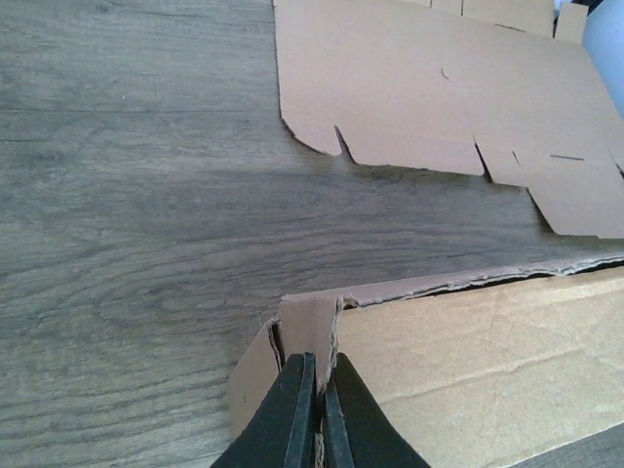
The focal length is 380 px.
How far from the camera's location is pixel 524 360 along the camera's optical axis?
0.487 ft

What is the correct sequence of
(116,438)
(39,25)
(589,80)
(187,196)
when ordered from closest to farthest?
(116,438), (187,196), (39,25), (589,80)

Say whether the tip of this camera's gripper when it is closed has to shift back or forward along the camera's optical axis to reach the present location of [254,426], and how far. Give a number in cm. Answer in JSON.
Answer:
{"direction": "back", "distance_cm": 3.6}

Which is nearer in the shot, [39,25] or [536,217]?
[39,25]

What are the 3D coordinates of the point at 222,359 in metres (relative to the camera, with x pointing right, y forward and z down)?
(-0.069, 0.283, 0.090)

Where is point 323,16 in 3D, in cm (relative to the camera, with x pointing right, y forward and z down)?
(0.9, 48.7, -28.5)

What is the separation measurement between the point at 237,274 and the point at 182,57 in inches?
9.62

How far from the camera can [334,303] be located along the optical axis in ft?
0.296

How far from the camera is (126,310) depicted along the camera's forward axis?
0.277 m

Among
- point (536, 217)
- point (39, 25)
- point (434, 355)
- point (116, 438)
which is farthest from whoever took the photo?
point (536, 217)

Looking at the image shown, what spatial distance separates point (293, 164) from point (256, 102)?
0.268 ft

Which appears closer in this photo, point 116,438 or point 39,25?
point 116,438

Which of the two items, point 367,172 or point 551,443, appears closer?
point 551,443

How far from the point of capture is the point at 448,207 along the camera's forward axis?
0.412 metres

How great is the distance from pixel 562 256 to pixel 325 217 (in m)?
0.283

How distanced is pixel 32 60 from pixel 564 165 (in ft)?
1.999

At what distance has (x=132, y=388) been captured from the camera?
258 mm

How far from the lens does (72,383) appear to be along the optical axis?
249 mm

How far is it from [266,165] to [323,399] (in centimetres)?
31.3

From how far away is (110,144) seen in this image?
12.95 inches

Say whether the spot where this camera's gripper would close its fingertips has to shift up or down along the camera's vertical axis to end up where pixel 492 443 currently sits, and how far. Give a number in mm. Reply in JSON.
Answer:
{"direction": "down", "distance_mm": 38}

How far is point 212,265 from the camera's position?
0.310 meters

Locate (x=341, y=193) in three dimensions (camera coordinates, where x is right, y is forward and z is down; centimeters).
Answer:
(2.5, 37.9, -4.3)

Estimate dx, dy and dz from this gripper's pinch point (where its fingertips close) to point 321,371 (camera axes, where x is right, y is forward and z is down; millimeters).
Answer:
(1, -12, -5)

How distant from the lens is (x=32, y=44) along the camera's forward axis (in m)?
0.349

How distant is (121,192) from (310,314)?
272 millimetres

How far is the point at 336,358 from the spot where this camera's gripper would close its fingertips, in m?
0.013
